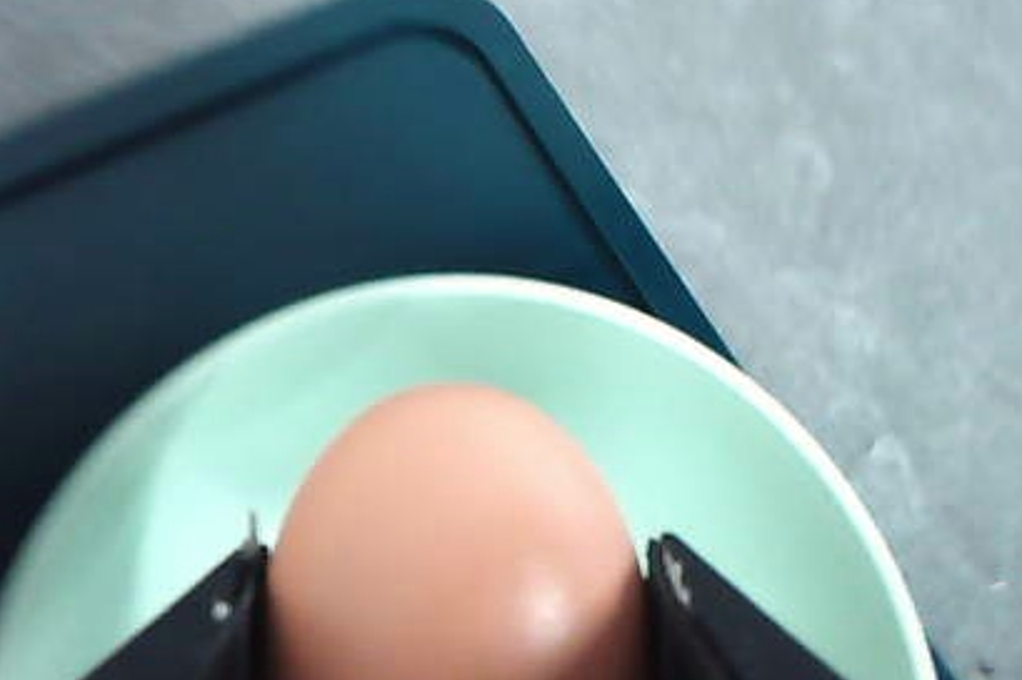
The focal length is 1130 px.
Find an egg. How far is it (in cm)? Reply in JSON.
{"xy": [453, 656], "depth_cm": 10.2}
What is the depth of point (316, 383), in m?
0.19
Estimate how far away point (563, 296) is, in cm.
18.4
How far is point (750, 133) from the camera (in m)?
0.27
